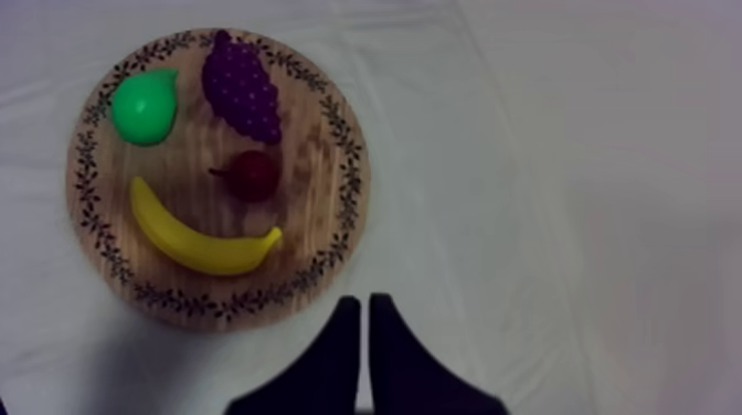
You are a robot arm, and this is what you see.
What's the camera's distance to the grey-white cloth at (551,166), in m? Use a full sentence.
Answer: The grey-white cloth at (551,166) has a depth from the camera of 0.553 m.
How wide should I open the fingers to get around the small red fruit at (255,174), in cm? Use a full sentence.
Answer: The small red fruit at (255,174) has a width of 5.0 cm.
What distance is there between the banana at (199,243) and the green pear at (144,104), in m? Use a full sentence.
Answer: In the real scene, the banana at (199,243) and the green pear at (144,104) are separated by 0.130 m, point to point.
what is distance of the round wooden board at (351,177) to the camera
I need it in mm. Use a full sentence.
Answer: In this image, the depth of the round wooden board at (351,177) is roughly 441 mm.
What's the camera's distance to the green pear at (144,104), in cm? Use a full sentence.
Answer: The distance between the lens and the green pear at (144,104) is 31.9 cm.
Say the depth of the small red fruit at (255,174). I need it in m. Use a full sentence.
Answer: Looking through the camera, the small red fruit at (255,174) is about 0.367 m away.
